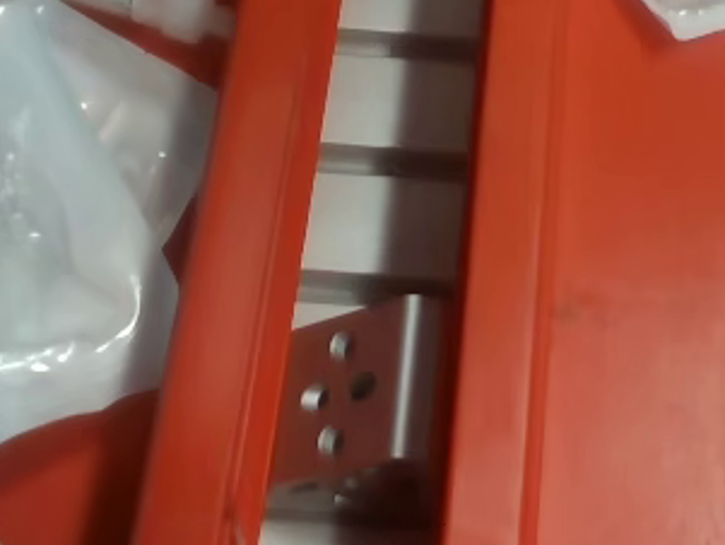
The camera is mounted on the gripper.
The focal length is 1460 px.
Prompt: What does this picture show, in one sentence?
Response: It shows a close view of red bins or containers with a perforated metal bracket in the gap between them and clear plastic bags at the left.

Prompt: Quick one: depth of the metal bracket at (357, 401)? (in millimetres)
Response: Roughly 350 millimetres

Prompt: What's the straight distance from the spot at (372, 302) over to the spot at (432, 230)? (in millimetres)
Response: Roughly 27 millimetres

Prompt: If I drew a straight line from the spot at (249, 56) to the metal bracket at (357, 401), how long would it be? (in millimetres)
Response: Roughly 84 millimetres

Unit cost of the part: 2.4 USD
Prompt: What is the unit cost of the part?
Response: The unit cost of the part is 2.4 USD.

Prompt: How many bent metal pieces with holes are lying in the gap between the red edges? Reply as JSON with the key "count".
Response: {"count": 1}

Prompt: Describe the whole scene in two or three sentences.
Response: A bent metal piece with round holes sits in a narrow gap between two red edges, over a pale surface crossed by darker grooves. To the left, clear plastic packaging lies against a red surface. More red fills the right side, with a bit of something pale and shiny in the top right corner.

